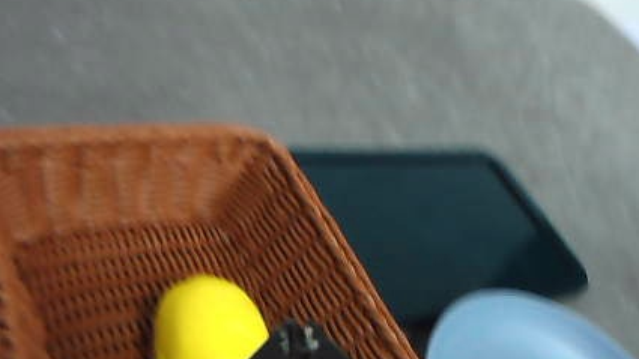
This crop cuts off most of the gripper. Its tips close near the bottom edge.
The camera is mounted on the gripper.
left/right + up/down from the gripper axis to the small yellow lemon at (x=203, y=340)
To line the gripper up with the small yellow lemon at (x=203, y=340) in its own frame, it should move 4.3 cm left and 9.5 cm down.
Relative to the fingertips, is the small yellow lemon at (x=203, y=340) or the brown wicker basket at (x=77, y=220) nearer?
The small yellow lemon is nearest.
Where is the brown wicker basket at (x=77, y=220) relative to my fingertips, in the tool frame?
Move 12.6 cm left, 7.1 cm down and 24.6 cm forward.
